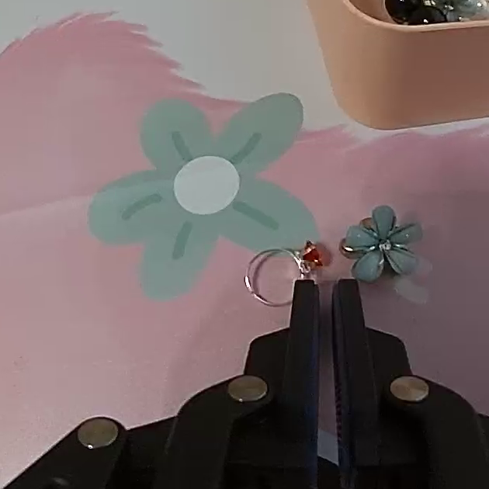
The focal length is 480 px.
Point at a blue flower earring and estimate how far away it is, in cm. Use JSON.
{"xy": [381, 252], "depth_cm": 13.6}
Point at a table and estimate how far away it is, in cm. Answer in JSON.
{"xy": [45, 113], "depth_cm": 16.4}
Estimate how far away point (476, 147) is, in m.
0.16
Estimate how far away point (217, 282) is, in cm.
13.3
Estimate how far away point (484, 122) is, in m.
0.16
